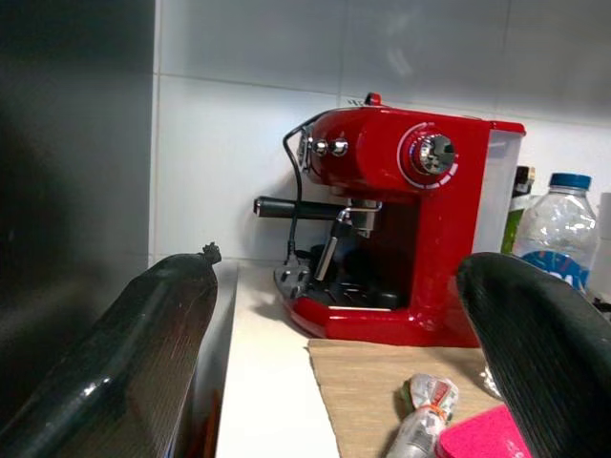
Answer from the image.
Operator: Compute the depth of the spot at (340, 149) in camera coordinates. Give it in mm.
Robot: Close to 432 mm.
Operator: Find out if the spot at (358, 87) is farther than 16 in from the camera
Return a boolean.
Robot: true
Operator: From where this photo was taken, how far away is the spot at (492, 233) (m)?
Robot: Roughly 0.469 m from the viewpoint.
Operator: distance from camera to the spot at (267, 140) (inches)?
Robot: The camera is 24.6 in from the spot at (267, 140).
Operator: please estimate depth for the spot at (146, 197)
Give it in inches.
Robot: Roughly 20.6 in.
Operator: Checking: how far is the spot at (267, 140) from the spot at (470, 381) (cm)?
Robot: Approximately 44.2 cm.
